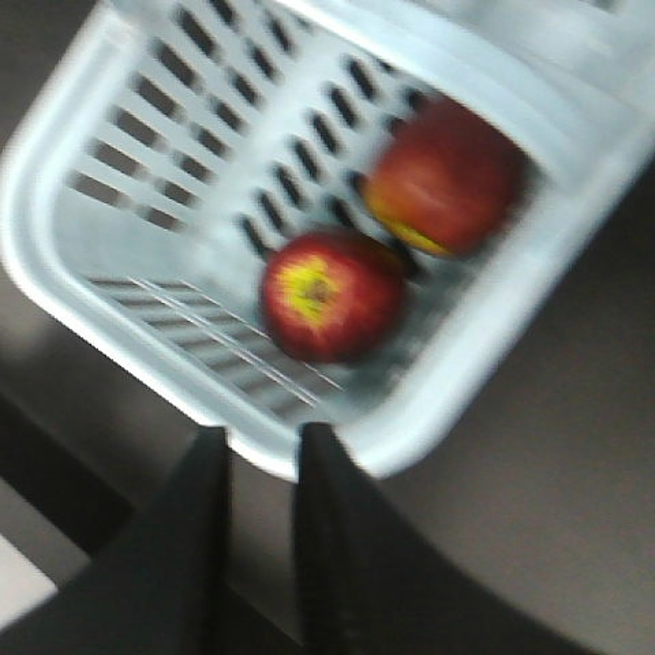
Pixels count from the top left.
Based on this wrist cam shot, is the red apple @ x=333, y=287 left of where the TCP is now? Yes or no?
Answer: No.
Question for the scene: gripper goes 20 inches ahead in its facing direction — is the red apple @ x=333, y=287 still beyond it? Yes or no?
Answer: No.
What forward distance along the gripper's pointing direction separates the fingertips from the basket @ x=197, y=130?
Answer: 0.253 metres.
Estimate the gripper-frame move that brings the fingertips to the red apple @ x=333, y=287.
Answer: Right 0.035 metres, down 0.030 metres, forward 0.191 metres.
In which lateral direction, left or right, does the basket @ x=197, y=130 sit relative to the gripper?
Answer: Left.
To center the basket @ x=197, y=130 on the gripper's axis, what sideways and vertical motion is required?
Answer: Left 0.029 metres, up 0.032 metres.
